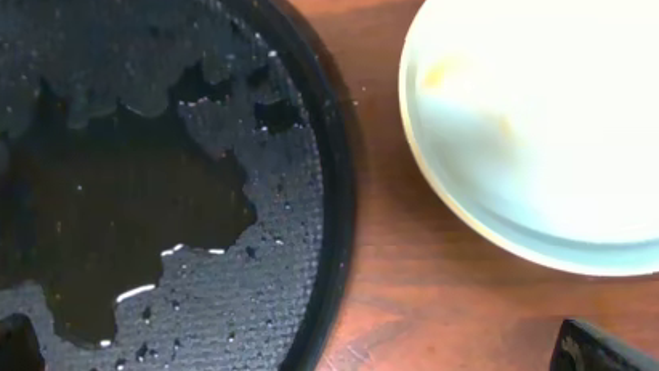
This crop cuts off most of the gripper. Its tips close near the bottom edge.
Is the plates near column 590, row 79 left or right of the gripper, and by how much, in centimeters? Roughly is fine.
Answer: 16 cm to the right.
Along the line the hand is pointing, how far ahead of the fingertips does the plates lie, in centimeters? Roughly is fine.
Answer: 20 cm.
